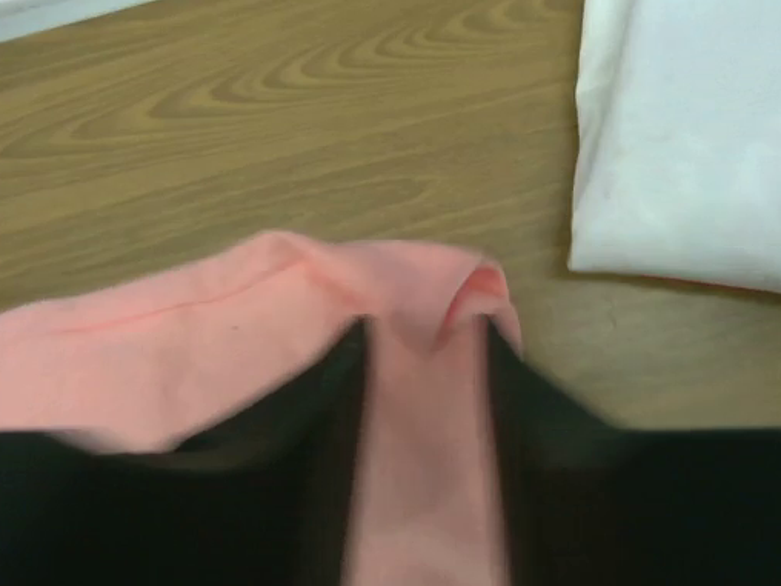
Check the distance from my fingertips to the pink cloth at [134, 365]. Roughly is fine. Reply in plain English. Answer: 216 mm away.
